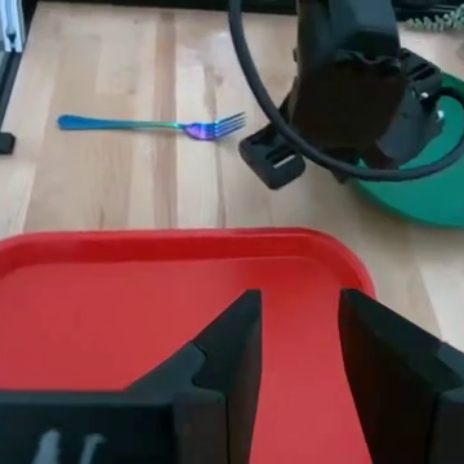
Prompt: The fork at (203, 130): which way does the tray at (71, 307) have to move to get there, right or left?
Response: Right.

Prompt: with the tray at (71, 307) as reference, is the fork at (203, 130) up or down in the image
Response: Up.

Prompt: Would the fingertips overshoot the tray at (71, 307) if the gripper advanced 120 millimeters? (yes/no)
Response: No.

